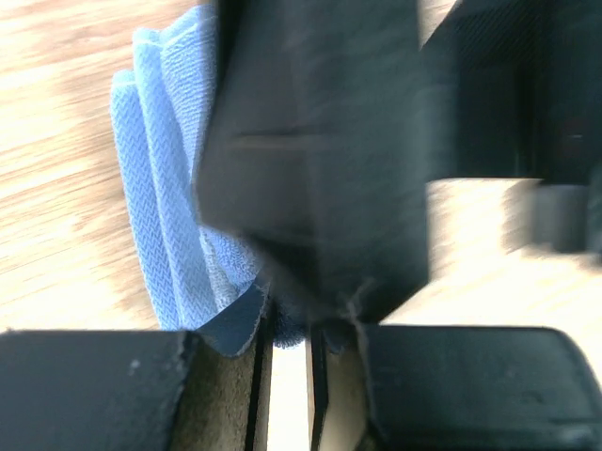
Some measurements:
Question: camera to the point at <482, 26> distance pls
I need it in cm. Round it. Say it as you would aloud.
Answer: ten centimetres

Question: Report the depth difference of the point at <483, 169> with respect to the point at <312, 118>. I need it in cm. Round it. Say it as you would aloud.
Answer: five centimetres

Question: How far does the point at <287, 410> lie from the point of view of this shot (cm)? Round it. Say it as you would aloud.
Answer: eighteen centimetres

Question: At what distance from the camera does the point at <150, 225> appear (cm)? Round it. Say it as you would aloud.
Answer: sixteen centimetres

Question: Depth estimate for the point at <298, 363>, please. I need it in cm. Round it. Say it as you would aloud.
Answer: eighteen centimetres

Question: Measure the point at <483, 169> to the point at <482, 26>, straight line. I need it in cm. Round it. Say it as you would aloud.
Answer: four centimetres

